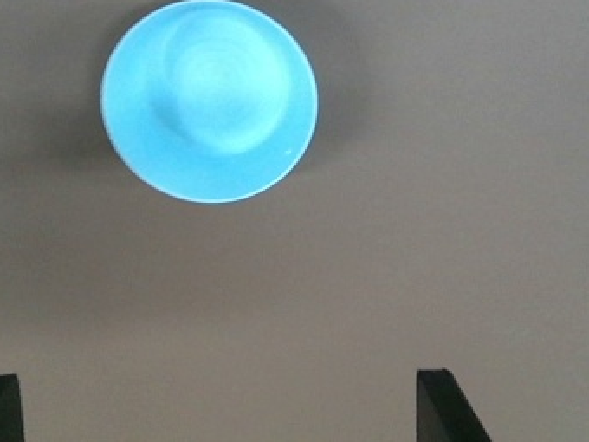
> You're looking through the wrist camera. How would you move to aim straight at the blue bowl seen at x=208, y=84, in cm?
2 centimeters left and 6 centimeters up
> What advance is still needed to bring the fingertips level with the blue bowl, in cm?
about 27 centimeters
